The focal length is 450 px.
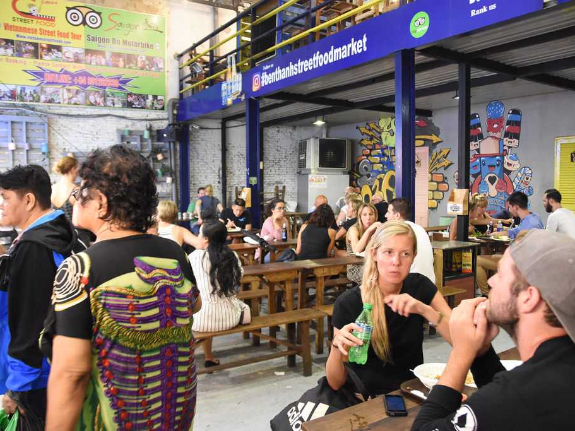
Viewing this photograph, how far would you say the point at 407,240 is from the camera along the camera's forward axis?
232cm

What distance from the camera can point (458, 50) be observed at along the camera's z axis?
5979 millimetres

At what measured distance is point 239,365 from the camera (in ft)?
13.2

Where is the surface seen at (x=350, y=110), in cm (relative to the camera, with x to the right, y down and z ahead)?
(152, -254, 1075)

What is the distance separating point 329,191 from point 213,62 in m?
5.39

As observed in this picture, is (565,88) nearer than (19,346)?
No

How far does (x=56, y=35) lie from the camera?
1065cm

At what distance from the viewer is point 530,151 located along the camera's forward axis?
31.4ft

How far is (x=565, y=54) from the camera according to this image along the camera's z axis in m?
6.34

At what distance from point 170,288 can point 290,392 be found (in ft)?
8.93

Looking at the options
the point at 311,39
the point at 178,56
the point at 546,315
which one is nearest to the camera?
the point at 546,315

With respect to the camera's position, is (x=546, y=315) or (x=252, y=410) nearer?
(x=546, y=315)

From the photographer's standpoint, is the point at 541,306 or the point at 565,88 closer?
the point at 541,306

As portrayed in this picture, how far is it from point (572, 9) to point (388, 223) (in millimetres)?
3785

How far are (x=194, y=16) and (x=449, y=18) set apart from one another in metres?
9.20

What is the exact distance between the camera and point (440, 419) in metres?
1.21

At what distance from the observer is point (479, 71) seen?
24.9 ft

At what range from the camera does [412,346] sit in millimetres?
2222

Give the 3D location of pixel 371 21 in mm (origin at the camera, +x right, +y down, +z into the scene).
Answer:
(1111, -2561, 5887)

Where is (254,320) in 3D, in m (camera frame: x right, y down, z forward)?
(-0.31, 0.99, 4.20)

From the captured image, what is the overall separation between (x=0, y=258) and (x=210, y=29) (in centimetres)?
1215

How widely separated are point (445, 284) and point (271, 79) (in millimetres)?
4670

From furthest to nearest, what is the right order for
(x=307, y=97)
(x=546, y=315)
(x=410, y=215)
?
(x=307, y=97) → (x=410, y=215) → (x=546, y=315)
